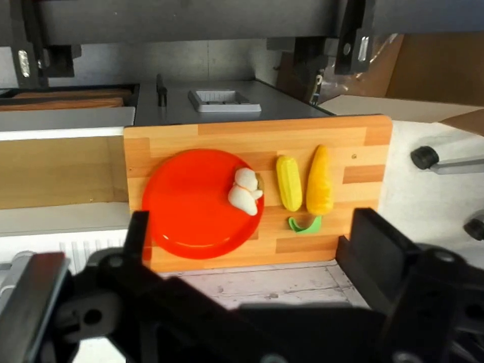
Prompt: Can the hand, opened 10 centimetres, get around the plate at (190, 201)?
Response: Nope

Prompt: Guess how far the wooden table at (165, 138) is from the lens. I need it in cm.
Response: 53.2 centimetres

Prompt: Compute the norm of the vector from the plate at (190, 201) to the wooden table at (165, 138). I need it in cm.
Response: 10.5 centimetres

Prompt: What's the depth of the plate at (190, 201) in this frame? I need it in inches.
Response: 22.3 inches

